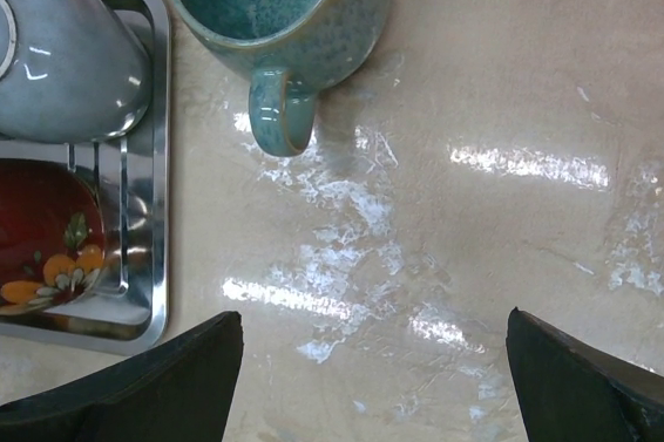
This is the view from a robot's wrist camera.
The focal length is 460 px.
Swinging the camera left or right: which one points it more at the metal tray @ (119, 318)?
Left.

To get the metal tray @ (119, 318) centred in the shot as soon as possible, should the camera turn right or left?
Left.

